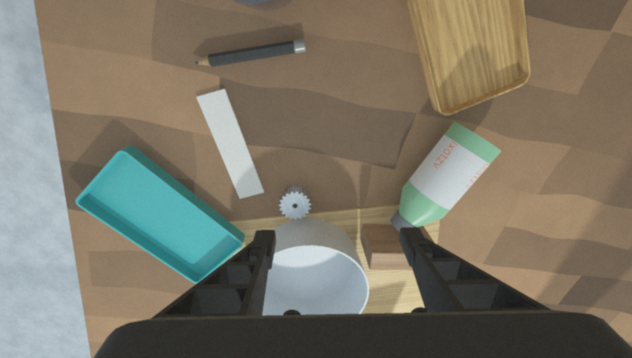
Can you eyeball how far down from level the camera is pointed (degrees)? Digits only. 65
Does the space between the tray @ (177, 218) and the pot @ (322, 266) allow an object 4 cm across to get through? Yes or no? No.
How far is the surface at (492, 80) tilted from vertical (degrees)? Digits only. 90
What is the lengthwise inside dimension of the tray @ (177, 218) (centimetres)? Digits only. 15
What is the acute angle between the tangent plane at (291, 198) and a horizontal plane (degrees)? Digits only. 1
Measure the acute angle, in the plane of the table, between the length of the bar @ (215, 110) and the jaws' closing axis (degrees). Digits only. 76
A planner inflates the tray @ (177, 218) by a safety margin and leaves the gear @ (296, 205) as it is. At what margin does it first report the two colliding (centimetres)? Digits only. 6
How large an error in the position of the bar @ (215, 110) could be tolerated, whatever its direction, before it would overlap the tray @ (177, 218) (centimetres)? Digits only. 3
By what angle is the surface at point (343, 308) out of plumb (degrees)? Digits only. 4
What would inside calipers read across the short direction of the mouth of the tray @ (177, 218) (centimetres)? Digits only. 8
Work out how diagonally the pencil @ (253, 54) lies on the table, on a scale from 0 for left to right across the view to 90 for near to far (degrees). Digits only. 8
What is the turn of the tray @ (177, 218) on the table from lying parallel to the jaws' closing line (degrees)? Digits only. 49
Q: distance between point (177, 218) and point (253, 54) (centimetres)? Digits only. 20
